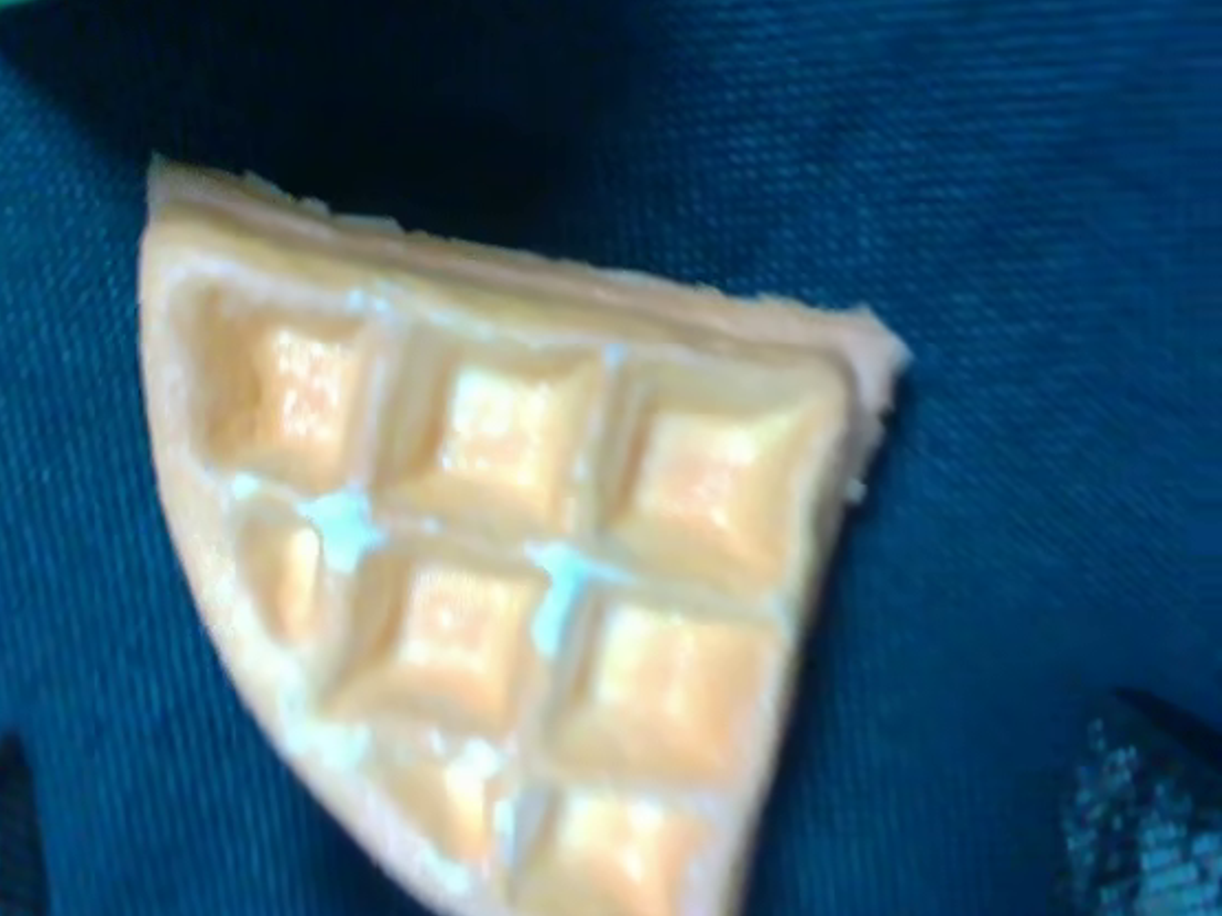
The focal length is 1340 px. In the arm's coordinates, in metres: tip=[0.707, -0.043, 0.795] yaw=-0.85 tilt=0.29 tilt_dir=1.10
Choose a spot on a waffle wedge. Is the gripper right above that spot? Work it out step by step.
Waffle wedge: pixel (507, 650)
Where the gripper would land: (561, 704)
Offset right in the image ≈ -0.005 m
Offset up in the image ≈ 0.006 m
Image right, in the arm's axes = (cos(yaw), sin(yaw)) = (cos(-0.85), sin(-0.85)) = (0.660, -0.751)
Image up, in the arm's axes = (-sin(yaw), cos(yaw)) = (0.751, 0.660)
Move = offset right × image right + offset up × image up = -0.005 × (0.660, -0.751) + 0.006 × (0.751, 0.660) = (0.001, 0.008) m
Goal = tip + move = (0.707, -0.043) + (0.001, 0.008) = (0.708, -0.035) m
Distance to move = √(0.001² + 0.008²) = 0.008 m
Lined up (within 0.02 m)? 0.008 < 0.02, so yes
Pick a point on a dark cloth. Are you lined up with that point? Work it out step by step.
Dark cloth: pixel (1046, 210)
Where the gripper would land: (561, 704)
Offset right in the image ≈ 0.056 m
Offset up in the image ≈ 0.053 m
Image right, in the arm's axes = (cos(yaw), sin(yaw)) = (cos(-0.85), sin(-0.85)) = (0.660, -0.751)
Image up, in the arm's axes = (-sin(yaw), cos(yaw)) = (0.751, 0.660)
Move = offset right × image right + offset up × image up = 0.056 × (0.660, -0.751) + 0.053 × (0.751, 0.660) = (0.077, -0.007) m
Goal = tip + move = (0.707, -0.043) + (0.077, -0.007) = (0.784, -0.050) m
Distance to move = √(0.077² + (-0.007)²) = 0.077 m
Lined up (within 0.02 m)? 0.077 ≥ 0.02, so no
